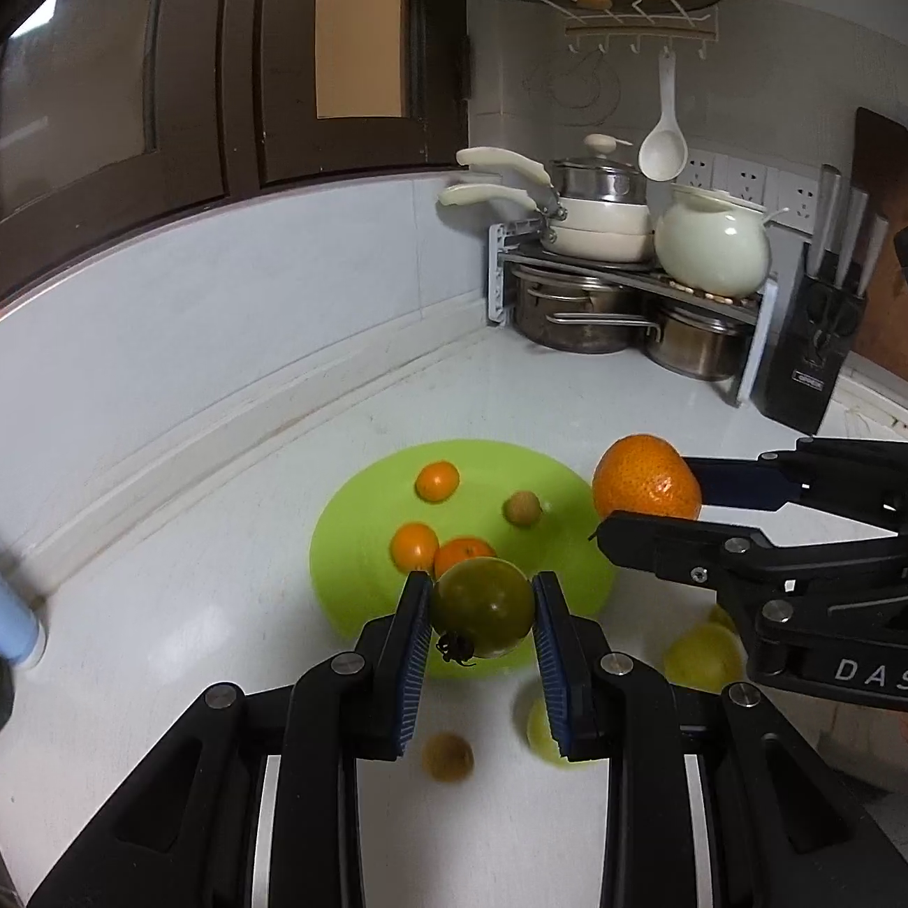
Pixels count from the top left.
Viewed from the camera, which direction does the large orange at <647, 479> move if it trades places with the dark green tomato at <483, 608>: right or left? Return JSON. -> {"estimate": "left"}
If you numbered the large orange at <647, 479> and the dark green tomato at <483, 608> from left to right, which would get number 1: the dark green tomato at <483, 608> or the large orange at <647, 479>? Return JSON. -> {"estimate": "the dark green tomato"}
